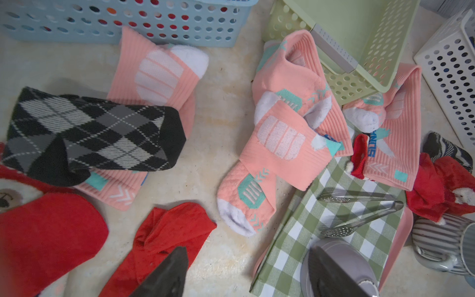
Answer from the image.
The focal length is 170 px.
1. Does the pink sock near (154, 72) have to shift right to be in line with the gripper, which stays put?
Yep
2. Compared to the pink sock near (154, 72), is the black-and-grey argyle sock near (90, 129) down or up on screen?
down
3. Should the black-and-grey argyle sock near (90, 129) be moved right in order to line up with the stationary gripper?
Yep
